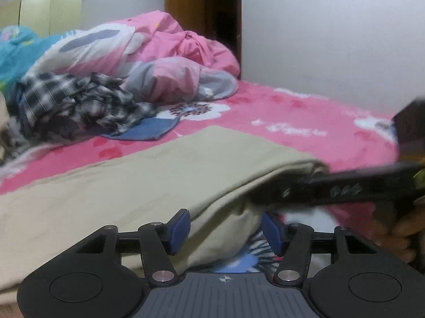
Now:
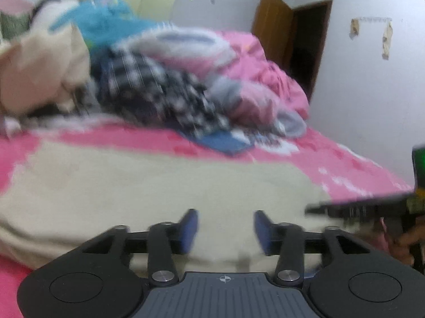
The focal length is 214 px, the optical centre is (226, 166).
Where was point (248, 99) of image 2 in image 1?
[163, 76]
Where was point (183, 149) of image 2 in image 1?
[108, 152]
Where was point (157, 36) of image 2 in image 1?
[59, 50]
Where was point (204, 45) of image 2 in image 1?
[109, 39]
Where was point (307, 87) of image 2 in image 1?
[233, 43]
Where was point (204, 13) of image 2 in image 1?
[114, 5]
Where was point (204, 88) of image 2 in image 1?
[119, 81]
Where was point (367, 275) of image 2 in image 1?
on the gripper
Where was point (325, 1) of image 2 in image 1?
out of view
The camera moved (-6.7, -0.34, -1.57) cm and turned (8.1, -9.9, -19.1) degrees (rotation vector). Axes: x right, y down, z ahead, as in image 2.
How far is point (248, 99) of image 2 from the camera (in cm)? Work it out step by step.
Match in image 1: (163, 76)
Lens distortion: too large to triangulate
Depth ≈ 62.7 cm
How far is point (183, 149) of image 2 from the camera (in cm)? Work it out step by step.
Match in image 1: (108, 152)
Lens distortion: too large to triangulate
Depth ≈ 43.8 cm
